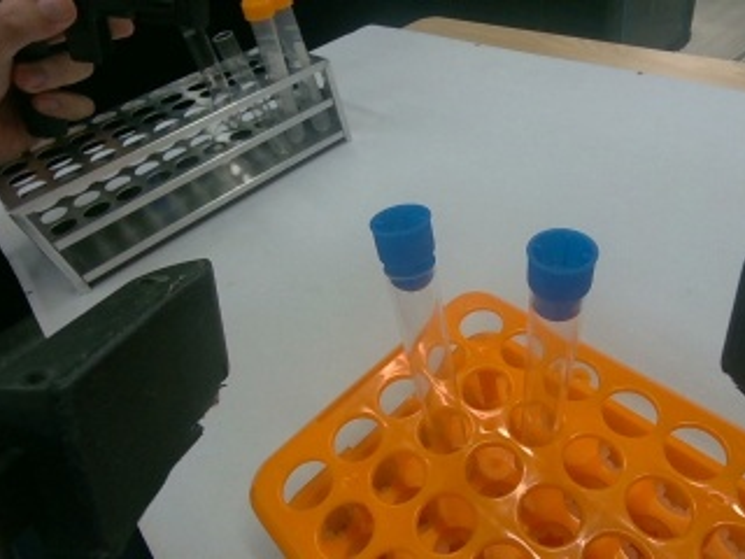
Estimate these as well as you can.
Okay, and how long is the metal rack near (171, 154)?
24.1 cm
What distance separates the blue-capped tube near (401, 224) from the camera?
13.4 cm
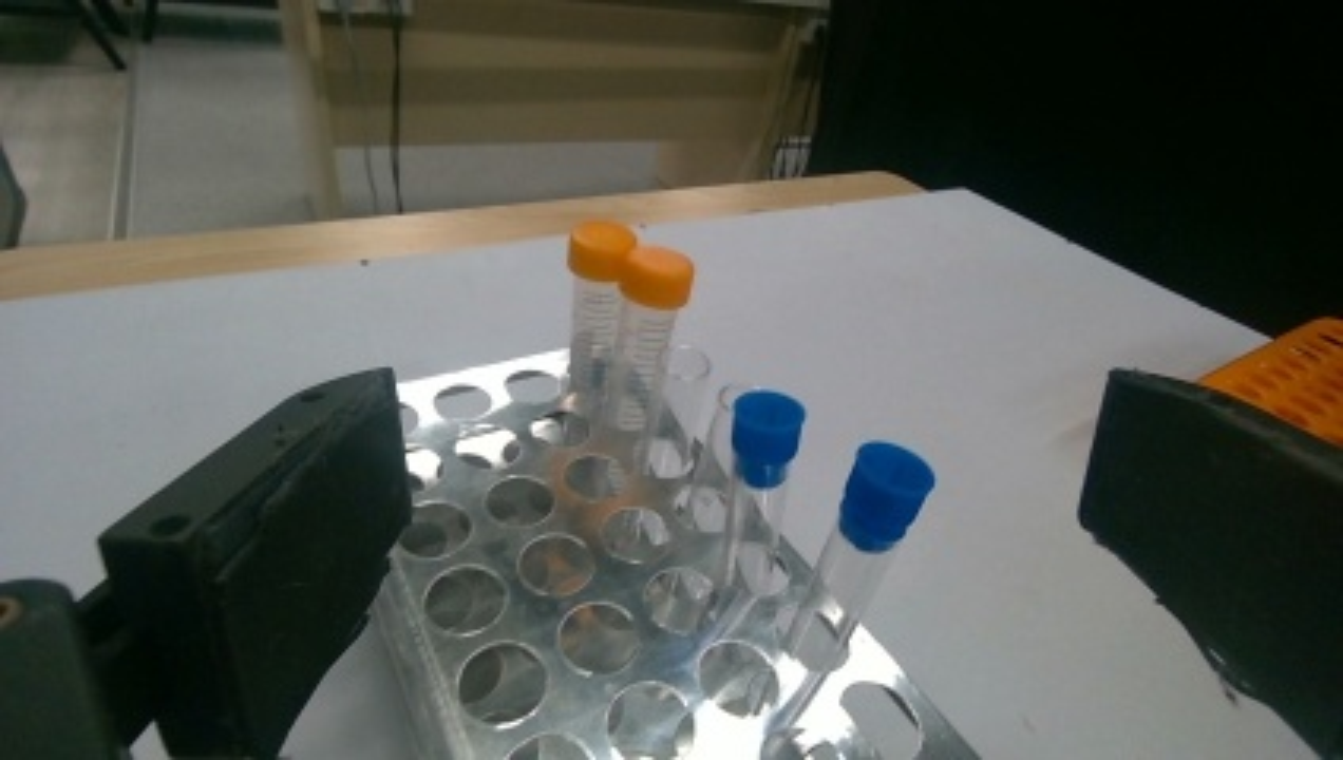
Okay, and how long is the blue cap near (888, 486)?
2.3 cm
What distance separates the blue cap near (888, 486) from the camera?
13.6 cm
